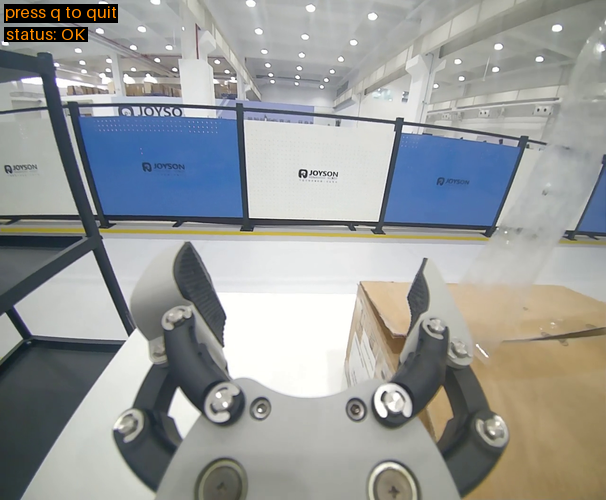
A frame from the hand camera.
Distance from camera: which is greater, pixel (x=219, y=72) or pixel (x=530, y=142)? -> pixel (x=219, y=72)
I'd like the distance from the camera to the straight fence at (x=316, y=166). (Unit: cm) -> 221
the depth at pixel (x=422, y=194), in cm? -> 241
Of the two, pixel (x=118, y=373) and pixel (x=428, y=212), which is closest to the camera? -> pixel (x=118, y=373)
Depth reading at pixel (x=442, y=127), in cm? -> 215
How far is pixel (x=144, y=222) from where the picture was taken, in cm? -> 234
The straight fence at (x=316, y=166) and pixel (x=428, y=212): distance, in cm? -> 136
